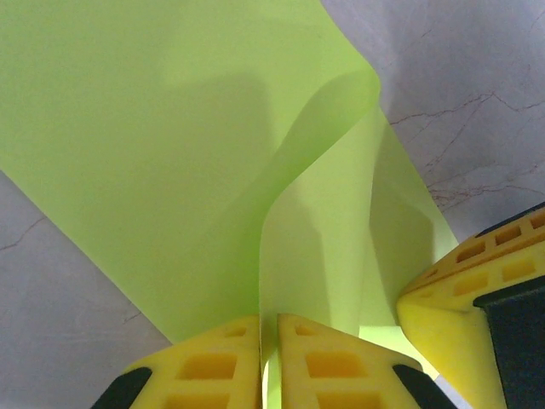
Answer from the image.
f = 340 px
viewer distance to the point at (260, 84) = 95 mm
the point at (299, 77) distance from viewpoint = 99 mm
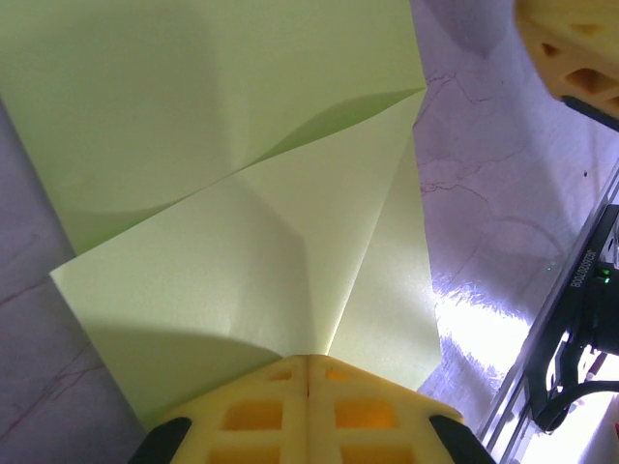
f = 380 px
viewer distance to the point at (136, 92) = 61 mm
the point at (351, 31) distance from viewpoint = 91 mm
